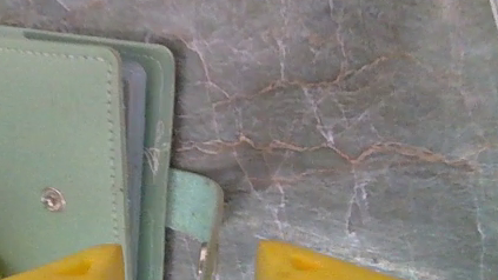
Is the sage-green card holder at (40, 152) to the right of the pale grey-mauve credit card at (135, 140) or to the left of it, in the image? left
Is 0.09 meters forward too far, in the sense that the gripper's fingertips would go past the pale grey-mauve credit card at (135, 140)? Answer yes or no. yes
